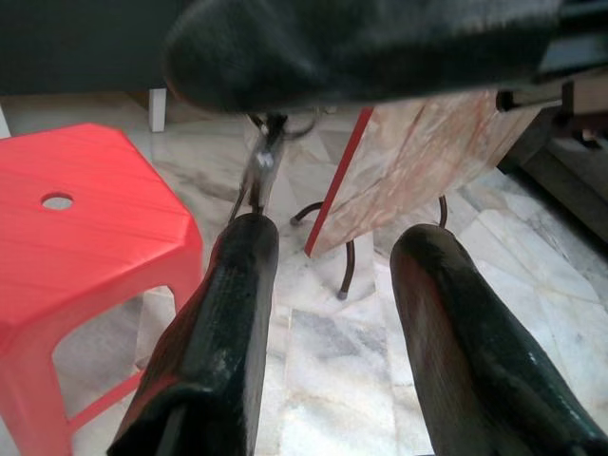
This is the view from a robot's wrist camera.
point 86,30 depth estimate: 843 mm
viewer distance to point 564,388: 86 mm
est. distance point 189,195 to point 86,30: 477 mm
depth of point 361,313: 1043 mm
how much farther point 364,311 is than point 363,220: 165 mm
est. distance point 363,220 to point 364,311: 297 mm
